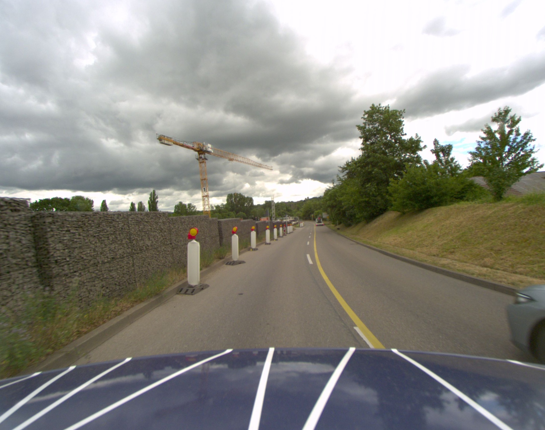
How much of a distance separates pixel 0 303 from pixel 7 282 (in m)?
0.27

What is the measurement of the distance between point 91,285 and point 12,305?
119 cm

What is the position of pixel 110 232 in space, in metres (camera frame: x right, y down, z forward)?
(-3.44, 0.38, 5.05)

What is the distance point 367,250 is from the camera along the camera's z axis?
1403 centimetres

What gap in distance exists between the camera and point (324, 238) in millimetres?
25948

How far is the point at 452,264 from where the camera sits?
27.8 ft

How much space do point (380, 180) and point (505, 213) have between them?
17711 millimetres

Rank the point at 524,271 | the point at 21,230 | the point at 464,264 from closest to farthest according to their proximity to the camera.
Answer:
the point at 21,230
the point at 524,271
the point at 464,264

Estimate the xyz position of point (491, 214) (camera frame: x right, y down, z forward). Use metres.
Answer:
(9.86, 0.02, 10.75)

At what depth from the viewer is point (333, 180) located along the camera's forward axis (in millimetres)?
39802

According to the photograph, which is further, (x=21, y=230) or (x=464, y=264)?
(x=464, y=264)

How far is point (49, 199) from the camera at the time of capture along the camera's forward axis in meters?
79.6

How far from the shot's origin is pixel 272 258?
11702 mm

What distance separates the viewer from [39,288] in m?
3.57

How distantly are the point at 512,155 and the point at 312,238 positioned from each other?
17.2 meters

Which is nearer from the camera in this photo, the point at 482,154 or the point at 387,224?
the point at 482,154

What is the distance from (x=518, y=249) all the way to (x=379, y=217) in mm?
19316

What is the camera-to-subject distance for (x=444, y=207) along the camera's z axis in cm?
1812

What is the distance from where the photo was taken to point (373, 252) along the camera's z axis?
13175 mm

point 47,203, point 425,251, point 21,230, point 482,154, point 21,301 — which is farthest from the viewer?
point 47,203

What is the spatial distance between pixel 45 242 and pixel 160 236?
11.3 feet

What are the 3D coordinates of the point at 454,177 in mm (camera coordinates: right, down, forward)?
(15815, -3211, 20906)

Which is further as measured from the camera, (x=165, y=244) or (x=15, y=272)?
(x=165, y=244)
